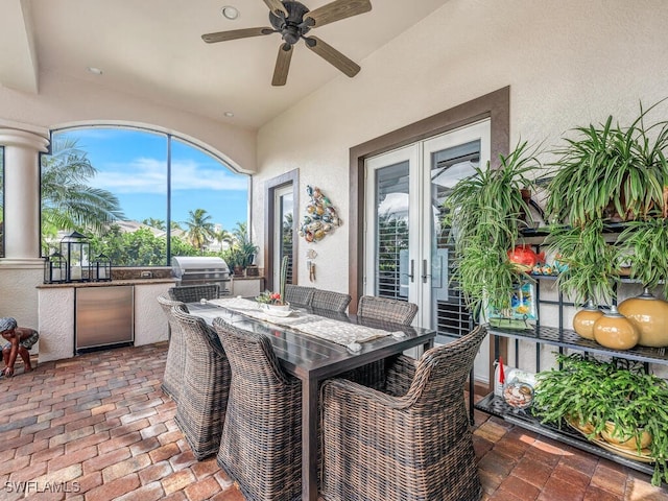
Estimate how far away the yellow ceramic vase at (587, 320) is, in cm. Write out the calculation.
Edge pixels: (592, 300), (580, 337)
Actual span ≈ 22.1 cm
Span in the image = √((592 - 580)² + (337 - 300)²) = 39 px
Focal length ≈ 320 px
Distance = focal length · actual span / span in the image = 320 · 22.1 / 39 = 181.3 cm
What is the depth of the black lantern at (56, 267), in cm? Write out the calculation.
Edge pixels: (56, 251), (56, 283)
Actual span ≈ 36.9 cm
Span in the image = 283 - 251 = 32 px
Distance = focal length · actual span / span in the image = 320 · 36.9 / 32 = 369.0 cm
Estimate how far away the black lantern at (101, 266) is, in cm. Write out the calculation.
Edge pixels: (101, 253), (101, 281)
Actual span ≈ 34.9 cm
Span in the image = 281 - 253 = 28 px
Distance = focal length · actual span / span in the image = 320 · 34.9 / 28 = 398.9 cm
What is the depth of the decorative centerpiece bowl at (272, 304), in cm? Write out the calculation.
Edge pixels: (258, 306), (292, 310)
Actual span ≈ 25.1 cm
Span in the image = √((292 - 258)² + (310 - 306)²) = 34 px
Distance = focal length · actual span / span in the image = 320 · 25.1 / 34 = 236.2 cm
